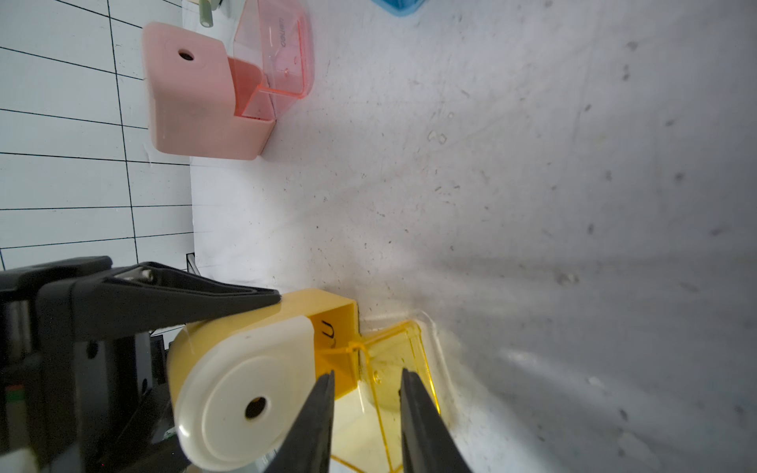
depth at the yellow pencil sharpener at (245, 368): 101 mm
the yellow pencil sharpener at (245, 368) vertical misalignment, end effector frame: 1 mm up
the yellow pencil sharpener at (245, 368) lateral position vs fingertips: 47 mm left
